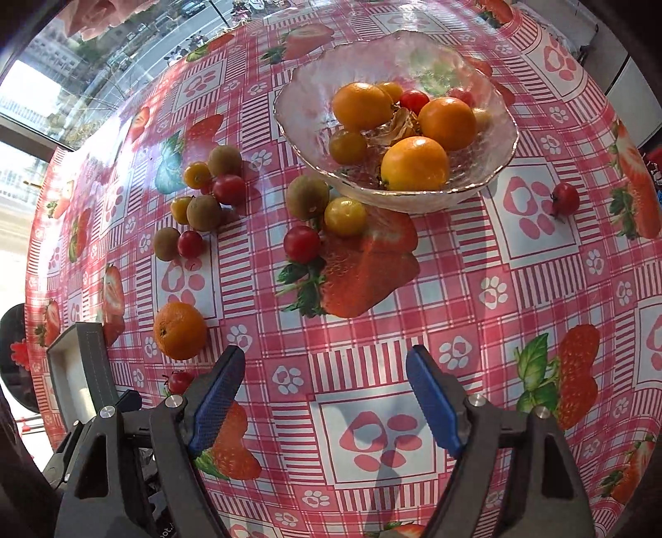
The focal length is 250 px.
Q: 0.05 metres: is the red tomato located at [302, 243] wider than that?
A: No.
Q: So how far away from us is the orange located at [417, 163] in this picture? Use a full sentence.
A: The camera sees the orange located at [417, 163] at a depth of 0.107 metres.
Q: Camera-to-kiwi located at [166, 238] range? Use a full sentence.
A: From where the picture was taken, the kiwi located at [166, 238] is about 0.159 metres away.
